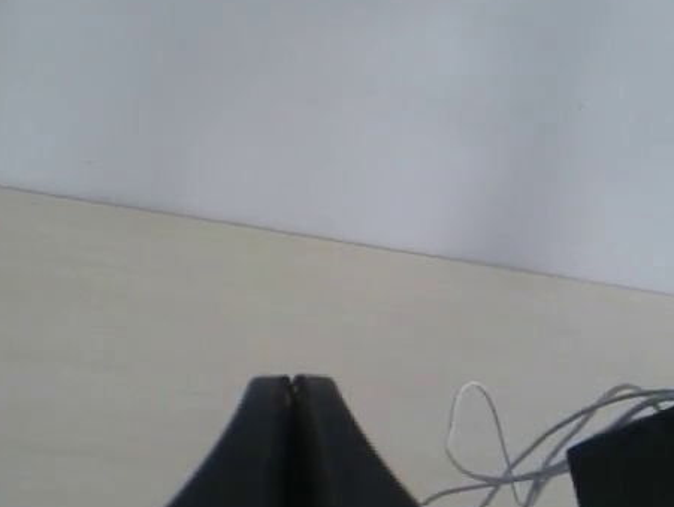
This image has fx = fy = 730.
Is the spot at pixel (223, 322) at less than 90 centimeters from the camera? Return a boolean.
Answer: true
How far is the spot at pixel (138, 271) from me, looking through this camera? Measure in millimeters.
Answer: 599 millimeters
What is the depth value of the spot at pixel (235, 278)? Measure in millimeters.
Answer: 625 millimeters
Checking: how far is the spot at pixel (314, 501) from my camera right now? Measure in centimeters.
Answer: 8 centimeters
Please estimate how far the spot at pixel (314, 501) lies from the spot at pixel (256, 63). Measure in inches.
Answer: 23 inches
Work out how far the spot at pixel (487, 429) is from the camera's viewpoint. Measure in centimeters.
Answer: 53 centimeters
